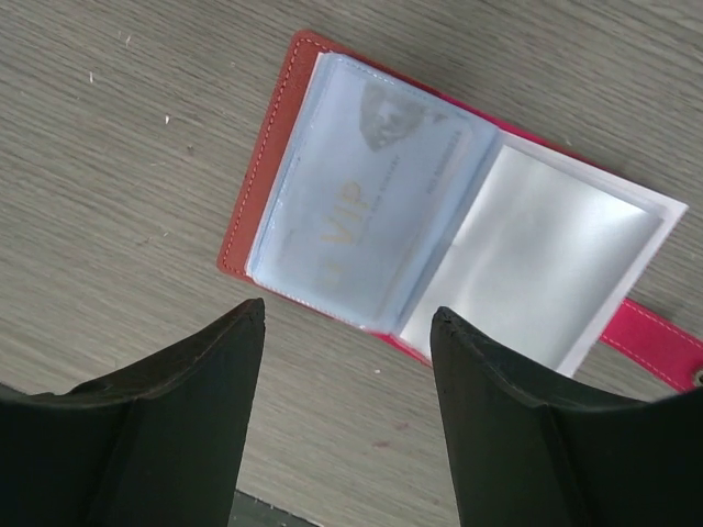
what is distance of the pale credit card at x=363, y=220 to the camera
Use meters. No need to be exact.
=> 0.17 meters
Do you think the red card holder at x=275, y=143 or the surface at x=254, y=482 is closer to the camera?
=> the red card holder at x=275, y=143
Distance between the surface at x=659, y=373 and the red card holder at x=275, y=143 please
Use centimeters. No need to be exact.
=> 18 centimeters
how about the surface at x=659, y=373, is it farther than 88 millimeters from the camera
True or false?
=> true
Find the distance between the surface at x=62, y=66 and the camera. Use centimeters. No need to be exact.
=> 17 centimeters
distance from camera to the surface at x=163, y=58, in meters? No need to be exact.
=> 0.17 meters
